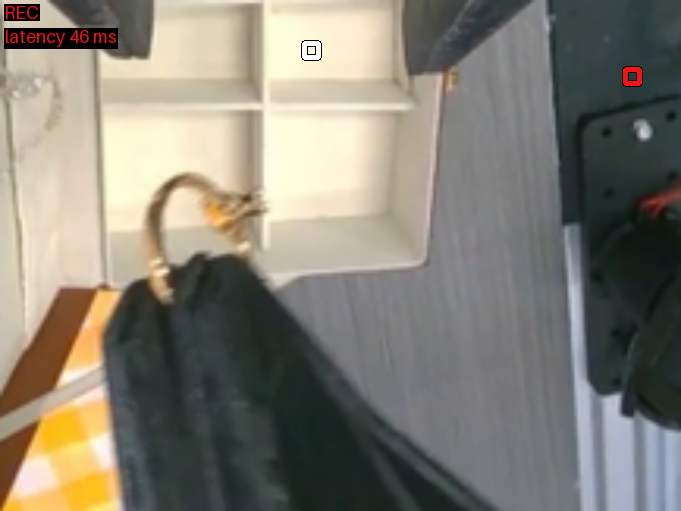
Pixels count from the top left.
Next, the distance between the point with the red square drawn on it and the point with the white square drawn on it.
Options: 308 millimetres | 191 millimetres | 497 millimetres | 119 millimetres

191 millimetres

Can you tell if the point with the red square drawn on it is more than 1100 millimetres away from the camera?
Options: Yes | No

No

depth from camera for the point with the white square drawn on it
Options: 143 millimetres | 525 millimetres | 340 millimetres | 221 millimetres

525 millimetres

